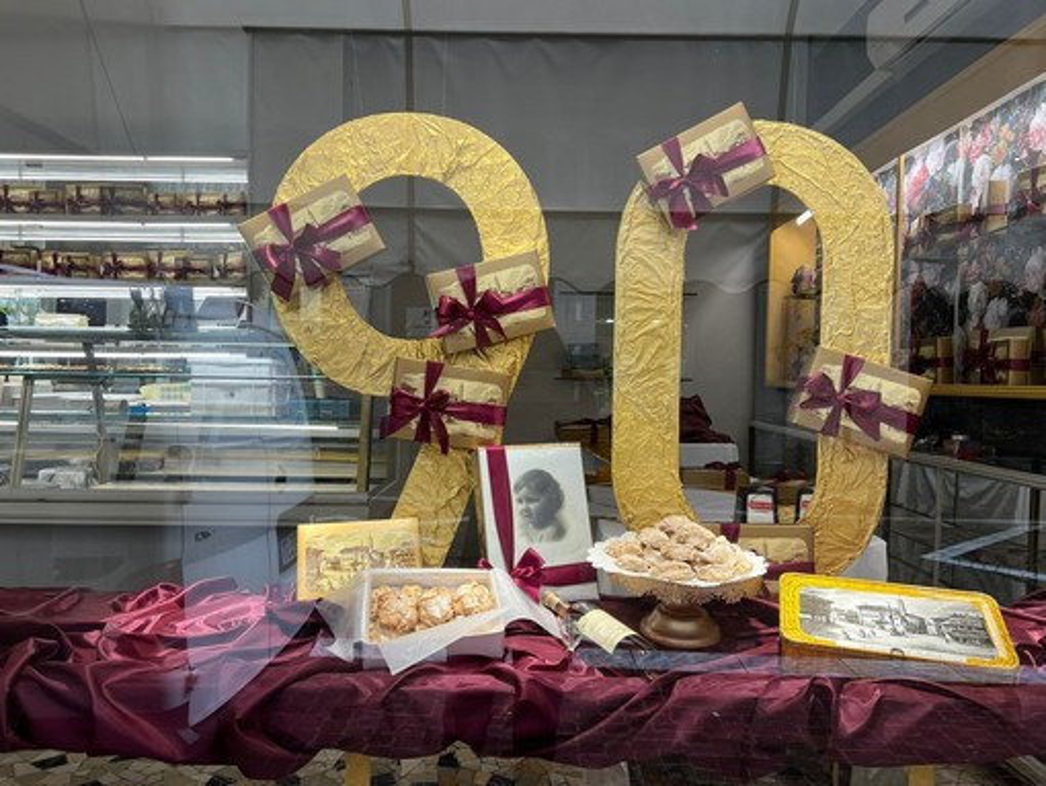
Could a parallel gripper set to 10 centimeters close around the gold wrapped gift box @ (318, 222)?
Nope
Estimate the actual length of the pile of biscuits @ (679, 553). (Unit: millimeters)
Estimated 222 millimeters.
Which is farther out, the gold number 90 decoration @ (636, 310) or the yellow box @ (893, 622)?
the gold number 90 decoration
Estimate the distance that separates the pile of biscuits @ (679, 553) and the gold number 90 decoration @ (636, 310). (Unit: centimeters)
Roughly 46.8 centimeters in a straight line.
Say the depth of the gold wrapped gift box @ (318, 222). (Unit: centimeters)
It's 172.8 centimeters away.
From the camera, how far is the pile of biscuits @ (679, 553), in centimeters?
Roughly 150.3 centimeters.
